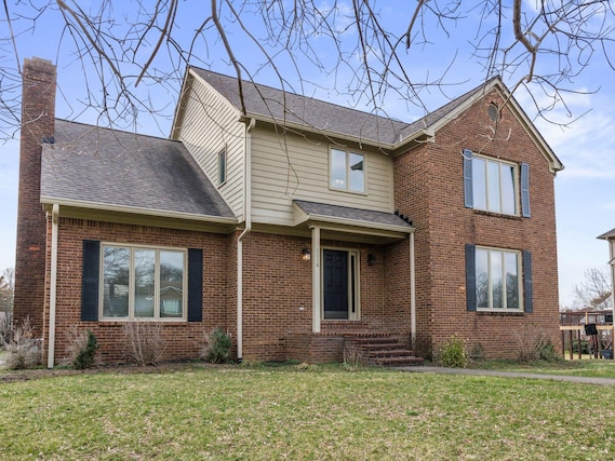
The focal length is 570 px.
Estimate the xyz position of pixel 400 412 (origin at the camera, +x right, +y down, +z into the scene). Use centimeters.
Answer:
(106, 208, 644)

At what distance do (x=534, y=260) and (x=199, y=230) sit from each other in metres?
8.80

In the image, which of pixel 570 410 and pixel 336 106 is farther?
pixel 336 106

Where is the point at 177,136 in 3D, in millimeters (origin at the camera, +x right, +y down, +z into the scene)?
(-3904, -2831, 17028)

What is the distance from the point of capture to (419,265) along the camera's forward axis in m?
13.4

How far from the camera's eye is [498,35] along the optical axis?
372cm

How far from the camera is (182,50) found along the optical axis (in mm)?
3808

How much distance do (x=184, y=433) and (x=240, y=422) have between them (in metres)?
0.62

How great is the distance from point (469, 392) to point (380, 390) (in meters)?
1.17

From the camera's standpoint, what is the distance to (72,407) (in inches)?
260

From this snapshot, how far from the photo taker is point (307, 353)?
39.0 feet

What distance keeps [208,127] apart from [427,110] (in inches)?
446

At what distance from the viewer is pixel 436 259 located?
13186mm

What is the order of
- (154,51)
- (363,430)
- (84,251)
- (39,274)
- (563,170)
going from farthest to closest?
(563,170)
(39,274)
(84,251)
(363,430)
(154,51)

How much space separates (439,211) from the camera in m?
13.4

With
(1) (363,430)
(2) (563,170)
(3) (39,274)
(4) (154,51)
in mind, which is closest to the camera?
(4) (154,51)

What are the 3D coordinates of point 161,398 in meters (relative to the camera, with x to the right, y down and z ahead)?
(-1.81, 2.09, 7.03)

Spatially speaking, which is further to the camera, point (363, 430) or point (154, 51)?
point (363, 430)

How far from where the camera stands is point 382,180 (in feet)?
47.1

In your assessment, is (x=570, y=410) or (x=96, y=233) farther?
(x=96, y=233)

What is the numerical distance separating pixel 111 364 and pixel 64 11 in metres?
8.90

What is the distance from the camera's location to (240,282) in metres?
12.2

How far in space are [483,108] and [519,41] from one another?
11.8 metres
